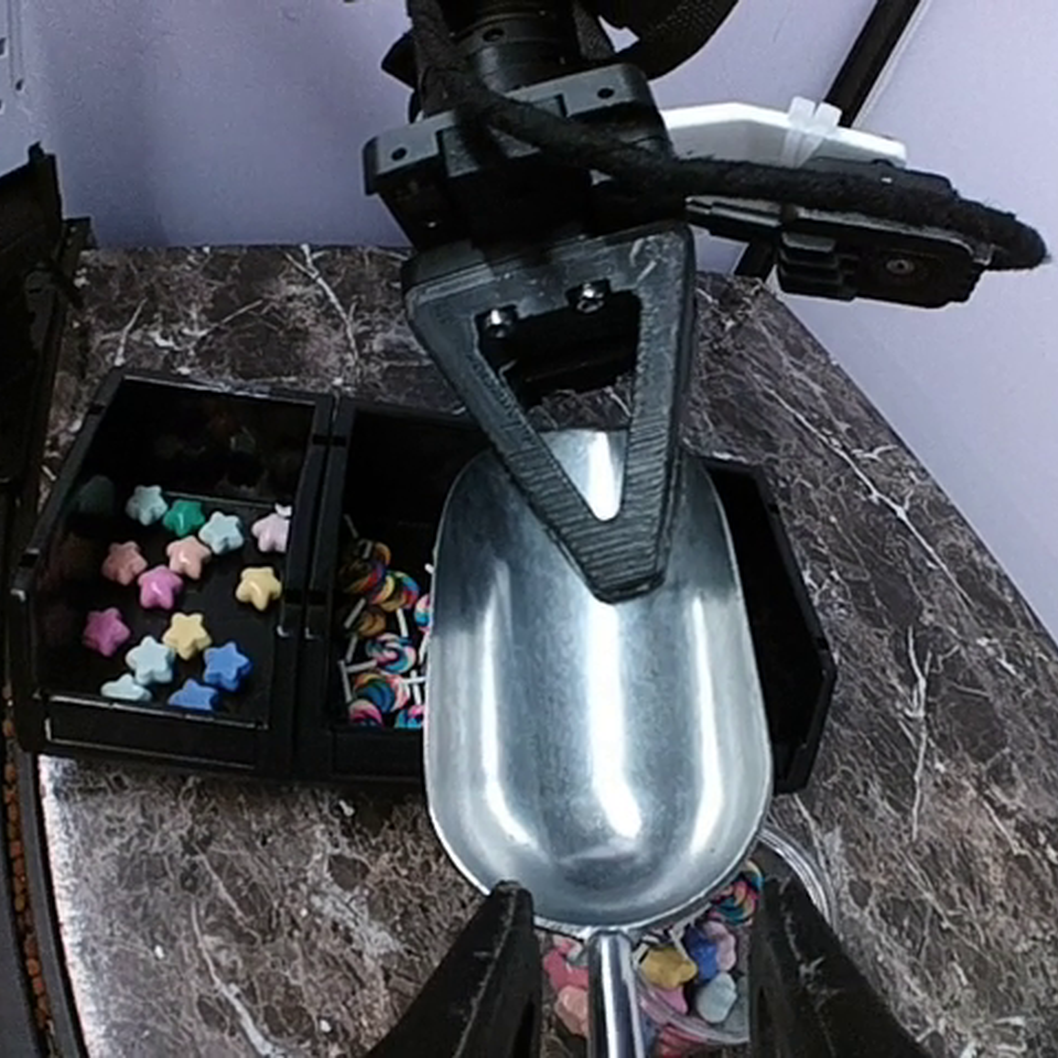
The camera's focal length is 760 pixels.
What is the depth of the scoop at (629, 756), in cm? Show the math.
True size: about 6.4 cm
Endpoints: (426, 754), (769, 758)
Size in the image = sqrt((769 - 426)^2 + (758 - 754)^2) = 343 px
Depth = focal length * true size / size in the image = 760 * 6.4 / 343 = 14.2 cm
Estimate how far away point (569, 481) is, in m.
0.162
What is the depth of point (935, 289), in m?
0.183
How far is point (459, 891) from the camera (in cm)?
29.1
